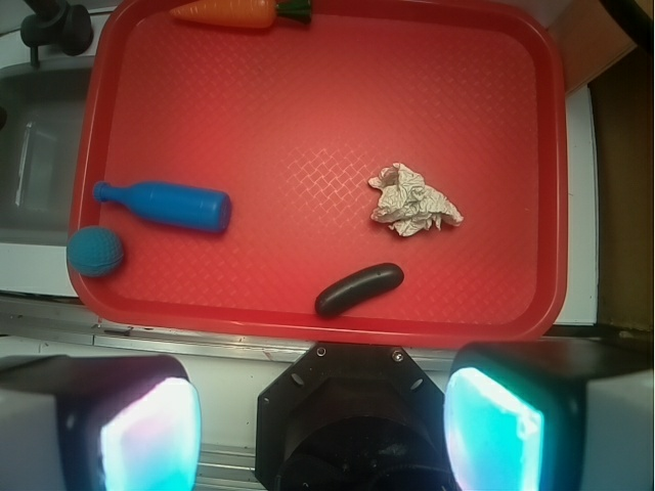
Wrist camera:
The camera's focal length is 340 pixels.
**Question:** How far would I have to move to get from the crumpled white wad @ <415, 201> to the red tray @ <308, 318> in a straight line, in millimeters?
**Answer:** 127 millimeters

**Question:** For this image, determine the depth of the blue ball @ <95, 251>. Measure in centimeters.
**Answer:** 25 centimeters

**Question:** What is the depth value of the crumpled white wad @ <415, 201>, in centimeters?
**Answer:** 27 centimeters

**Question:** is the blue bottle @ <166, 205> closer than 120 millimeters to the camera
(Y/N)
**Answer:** N

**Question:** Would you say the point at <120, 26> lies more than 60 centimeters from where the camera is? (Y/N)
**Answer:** N

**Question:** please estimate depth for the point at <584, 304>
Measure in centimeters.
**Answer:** 28 centimeters

